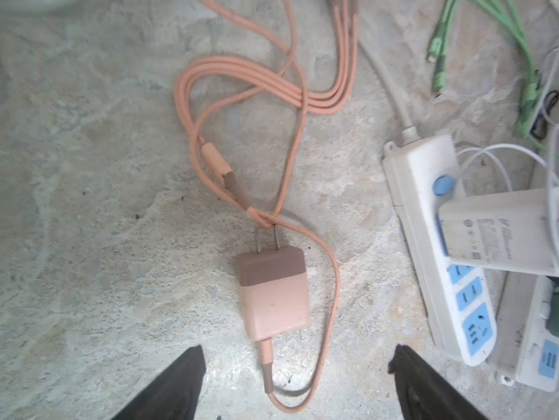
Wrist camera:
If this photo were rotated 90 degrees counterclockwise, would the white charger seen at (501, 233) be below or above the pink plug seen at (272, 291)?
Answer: above
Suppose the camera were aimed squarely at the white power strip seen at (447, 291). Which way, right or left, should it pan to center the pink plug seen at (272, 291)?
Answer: left
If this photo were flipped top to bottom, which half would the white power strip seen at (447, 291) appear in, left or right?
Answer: right
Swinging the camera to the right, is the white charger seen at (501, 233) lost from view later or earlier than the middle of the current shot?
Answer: later
